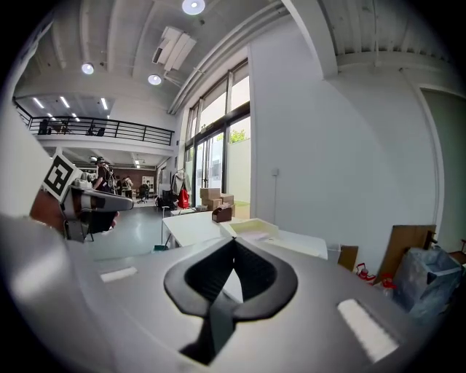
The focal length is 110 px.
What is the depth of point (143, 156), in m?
4.938
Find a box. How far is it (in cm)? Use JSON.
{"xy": [207, 193], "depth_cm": 163.8}
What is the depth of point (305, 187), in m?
1.071
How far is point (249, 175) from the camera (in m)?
2.035
